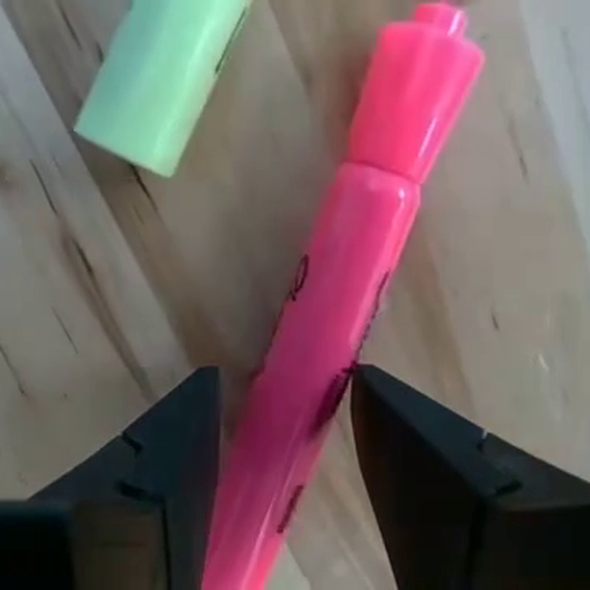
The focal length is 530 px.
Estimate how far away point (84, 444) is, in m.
0.115
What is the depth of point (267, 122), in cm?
10.2
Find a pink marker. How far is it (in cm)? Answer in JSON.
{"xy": [425, 66], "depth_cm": 8.7}
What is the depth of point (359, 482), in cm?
12.4
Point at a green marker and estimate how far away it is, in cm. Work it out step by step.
Pixel: (156, 79)
Endpoints: (110, 45), (210, 91)
Size in pixels = sqrt((210 - 110)**2 + (91 - 45)**2) = 110 px
True size ~ 1.7 cm
Distance = focal length * true size / size in pixels = 530 * 1.7 / 110 = 8.2 cm
